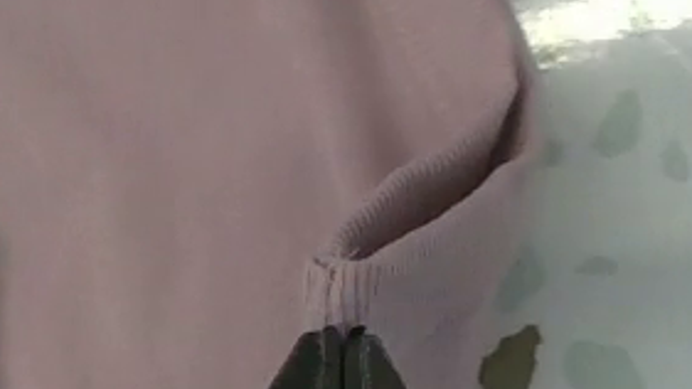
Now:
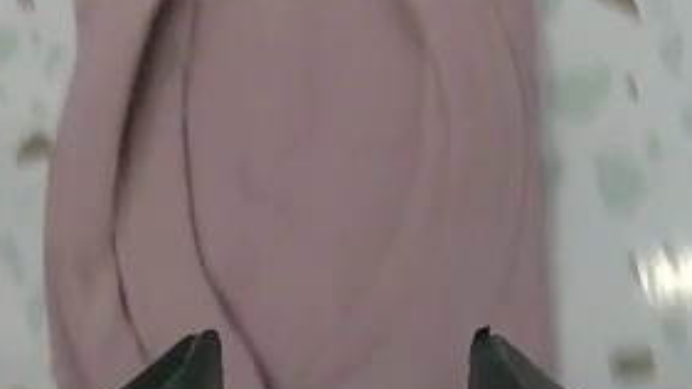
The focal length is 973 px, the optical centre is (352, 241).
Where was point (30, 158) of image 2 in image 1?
out of view
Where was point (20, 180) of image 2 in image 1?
out of view
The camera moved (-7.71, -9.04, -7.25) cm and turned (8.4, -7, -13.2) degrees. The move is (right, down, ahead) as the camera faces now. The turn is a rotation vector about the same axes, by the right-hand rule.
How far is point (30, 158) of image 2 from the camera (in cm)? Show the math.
Same point in image 1: out of view, so can't triangulate
Depth by eye ≈ 40.0 cm
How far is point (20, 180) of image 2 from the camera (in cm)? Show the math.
Same point in image 1: out of view, so can't triangulate
Depth by eye ≈ 40.1 cm
